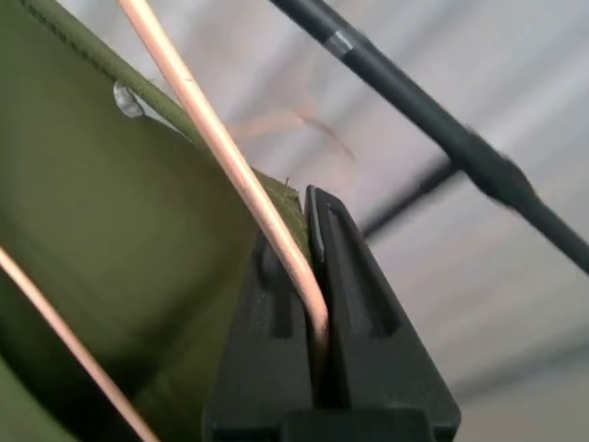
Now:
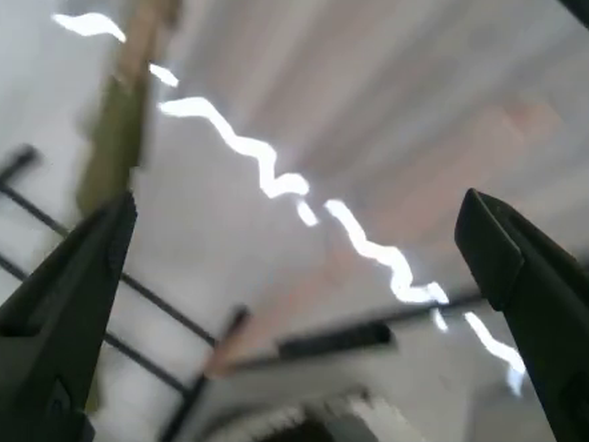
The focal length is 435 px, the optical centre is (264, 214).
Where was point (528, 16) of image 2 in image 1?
[323, 90]
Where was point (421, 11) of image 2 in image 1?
[244, 89]
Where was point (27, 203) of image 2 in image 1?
out of view
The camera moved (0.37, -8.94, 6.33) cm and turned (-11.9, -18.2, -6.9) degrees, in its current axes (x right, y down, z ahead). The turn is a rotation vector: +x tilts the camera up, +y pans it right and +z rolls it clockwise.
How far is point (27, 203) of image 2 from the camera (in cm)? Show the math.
Same point in image 1: out of view, so can't triangulate
Depth ~ 110.2 cm
